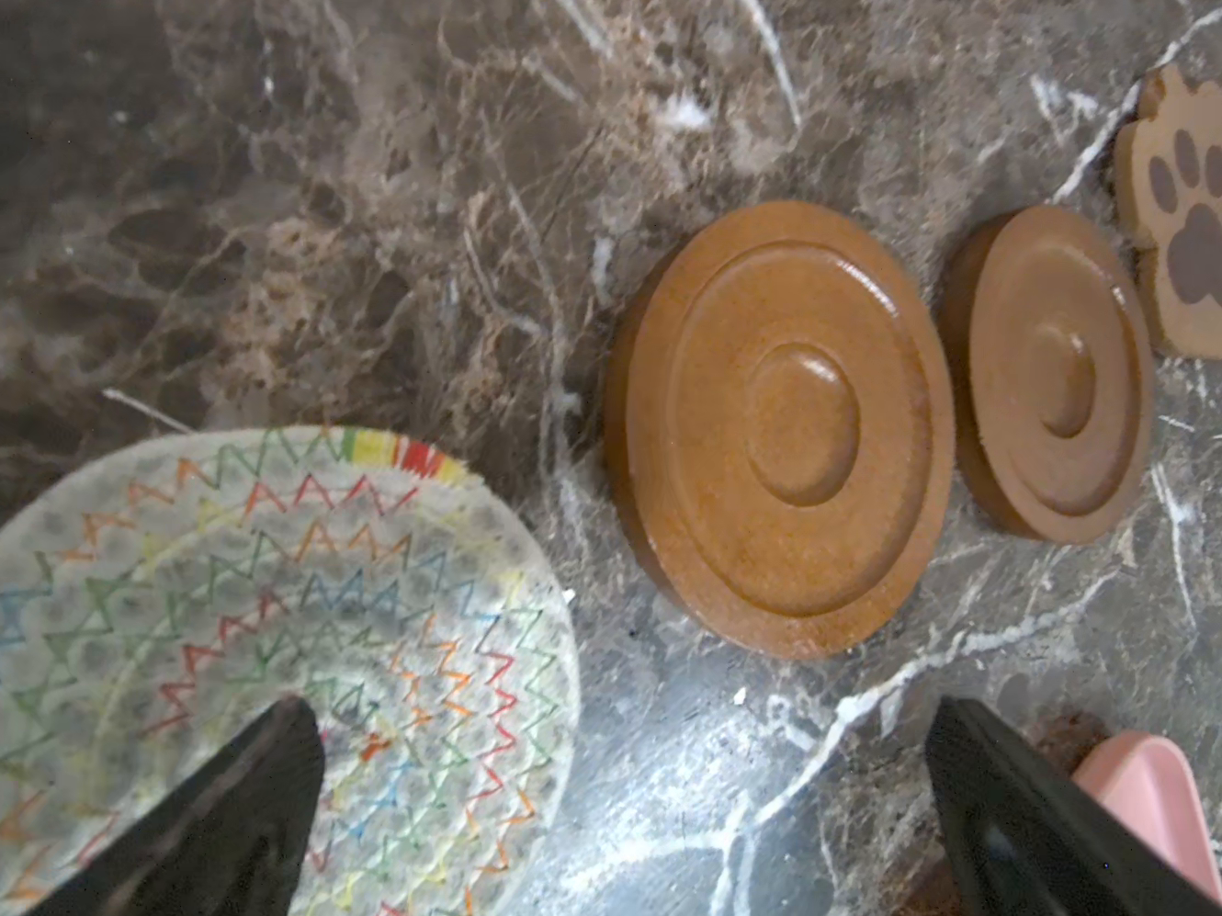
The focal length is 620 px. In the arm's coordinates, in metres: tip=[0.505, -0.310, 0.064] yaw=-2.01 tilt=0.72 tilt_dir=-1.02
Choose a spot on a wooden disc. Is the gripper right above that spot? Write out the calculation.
Wooden disc: at (779, 401)
Going straight down, the gripper lands at: (544, 671)
Offset right in the picture ≈ 0.063 m
Offset up in the picture ≈ 0.055 m
Picture right, in the arm's axes = (cos(yaw), sin(yaw)) = (cos(-2.01), sin(-2.01)) = (-0.425, -0.905)
Picture up, in the arm's axes = (-sin(yaw), cos(yaw)) = (0.905, -0.425)
Move = offset right × picture right + offset up × picture up = 0.063 × (-0.425, -0.905) + 0.055 × (0.905, -0.425) = (0.023, -0.080) m
New position = tip + move = (0.505, -0.310) + (0.023, -0.080) = (0.528, -0.390) m
Length of the move = √(0.023² + (-0.080)²) = 0.083 m
Lined up (within 0.02 m)? 0.083 ≥ 0.02, so no
